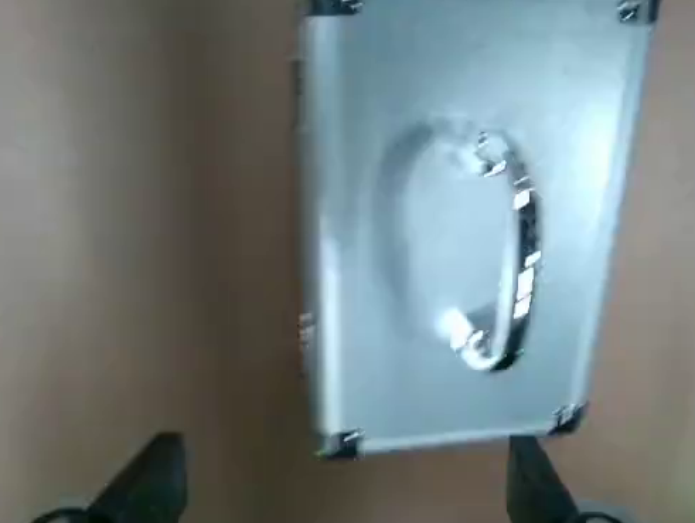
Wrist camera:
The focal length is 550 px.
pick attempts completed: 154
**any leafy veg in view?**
No, there's no leafy veg in view.

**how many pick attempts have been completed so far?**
154 pick attempts have been completed.

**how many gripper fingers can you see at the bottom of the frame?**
two

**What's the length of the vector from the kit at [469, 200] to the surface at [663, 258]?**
My estimate is 29.8 cm.

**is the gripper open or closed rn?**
open

